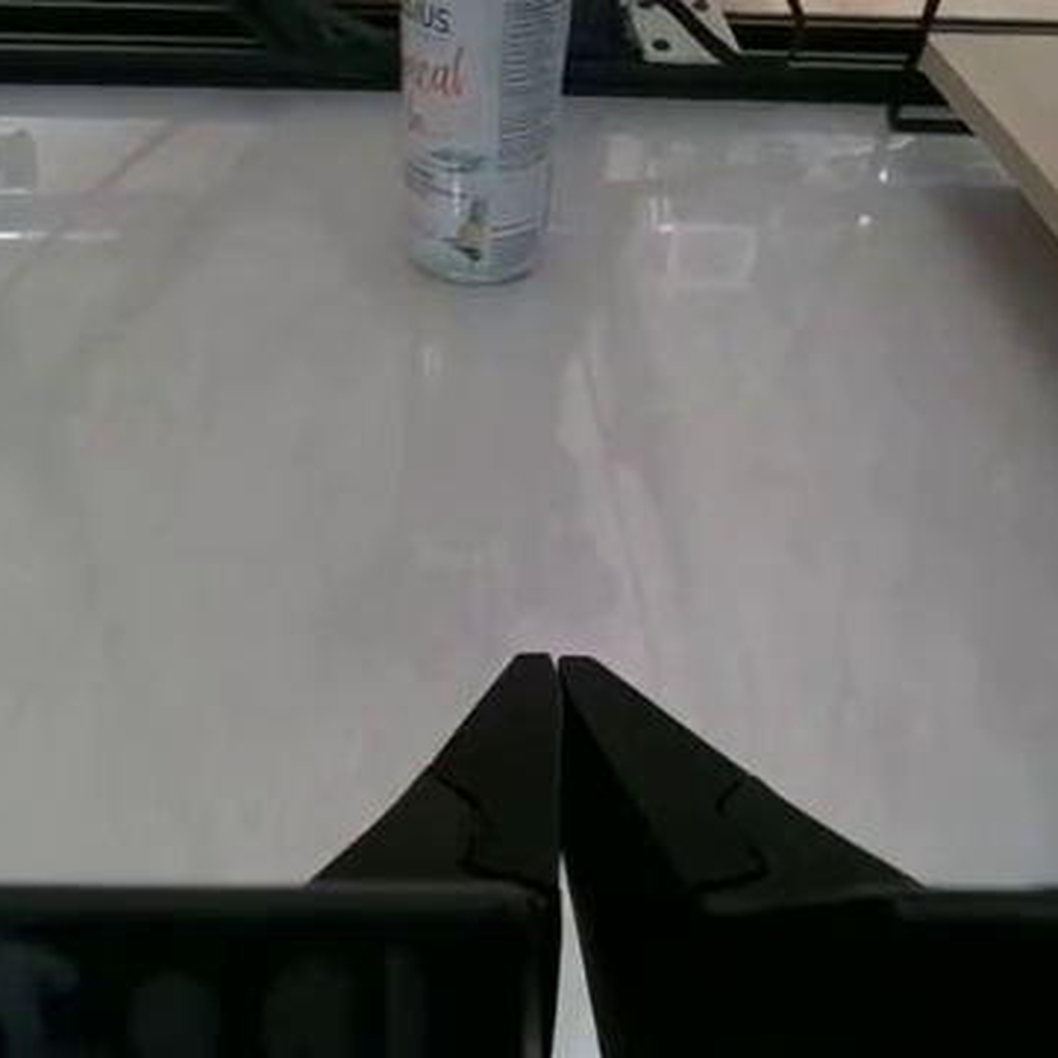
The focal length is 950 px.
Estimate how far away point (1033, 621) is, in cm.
27.5
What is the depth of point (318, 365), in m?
0.340
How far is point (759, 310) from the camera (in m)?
0.372
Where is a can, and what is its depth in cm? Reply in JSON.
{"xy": [486, 45], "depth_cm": 31.1}
